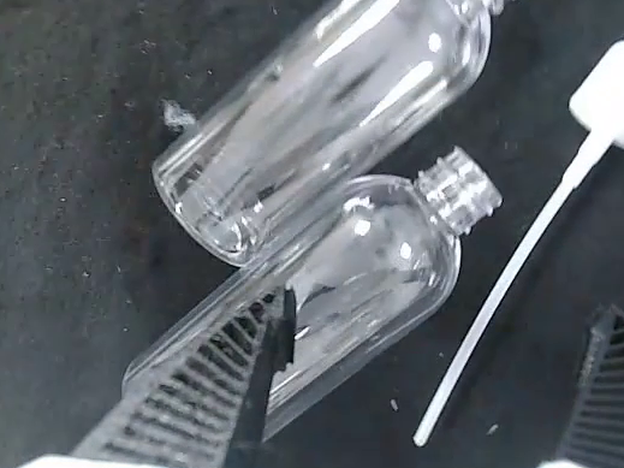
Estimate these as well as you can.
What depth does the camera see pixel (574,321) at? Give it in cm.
Close to 14.6 cm.

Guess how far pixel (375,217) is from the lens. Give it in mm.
153 mm from the camera.

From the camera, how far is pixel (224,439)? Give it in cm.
About 8.9 cm from the camera.

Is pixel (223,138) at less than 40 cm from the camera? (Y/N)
Y

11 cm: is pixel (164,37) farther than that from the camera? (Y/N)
Y

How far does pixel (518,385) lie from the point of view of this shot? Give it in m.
The camera is 0.151 m from pixel (518,385).

